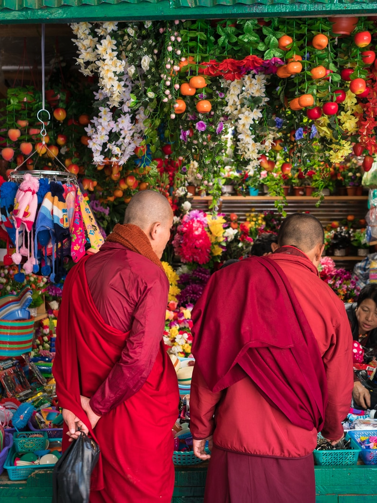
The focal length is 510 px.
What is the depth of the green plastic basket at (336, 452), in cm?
271.9
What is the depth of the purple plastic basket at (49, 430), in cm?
303.1
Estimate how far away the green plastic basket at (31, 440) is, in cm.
285.5
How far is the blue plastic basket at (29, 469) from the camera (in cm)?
269.5
